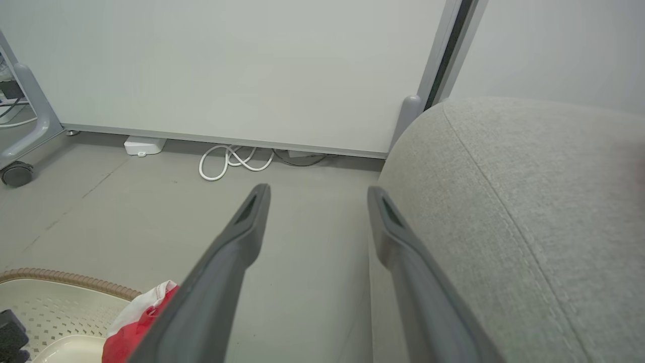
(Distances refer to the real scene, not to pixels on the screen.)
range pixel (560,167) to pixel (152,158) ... 83.3 centimetres.
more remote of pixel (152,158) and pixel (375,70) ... Pixel (152,158).
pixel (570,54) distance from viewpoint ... 47.0 centimetres.
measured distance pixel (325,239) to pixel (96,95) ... 67.3 centimetres.
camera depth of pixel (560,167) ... 16.4 centimetres.
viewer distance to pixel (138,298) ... 25.9 centimetres.
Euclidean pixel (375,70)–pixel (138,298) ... 55.1 centimetres.
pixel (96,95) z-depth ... 60.3 centimetres.
